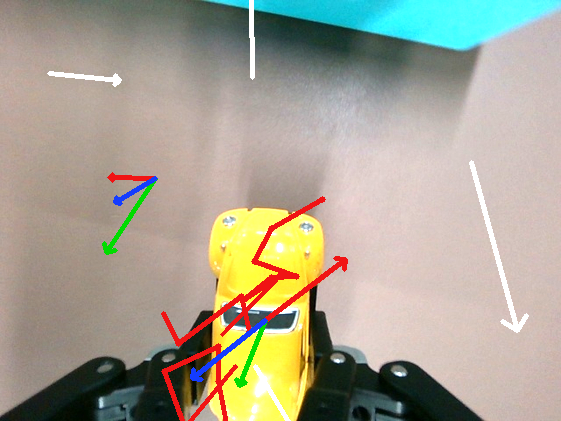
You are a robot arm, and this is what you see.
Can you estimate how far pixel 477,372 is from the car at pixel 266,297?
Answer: approximately 209mm
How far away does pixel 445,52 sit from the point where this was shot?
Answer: approximately 219mm
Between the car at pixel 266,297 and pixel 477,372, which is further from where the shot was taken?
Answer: pixel 477,372
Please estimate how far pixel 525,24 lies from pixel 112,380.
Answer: approximately 291mm
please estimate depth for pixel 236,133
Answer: approximately 234mm
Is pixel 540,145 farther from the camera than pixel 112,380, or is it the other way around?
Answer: pixel 540,145
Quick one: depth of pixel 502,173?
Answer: approximately 228mm
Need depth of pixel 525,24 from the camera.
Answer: approximately 215mm
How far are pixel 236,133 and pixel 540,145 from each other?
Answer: approximately 204mm
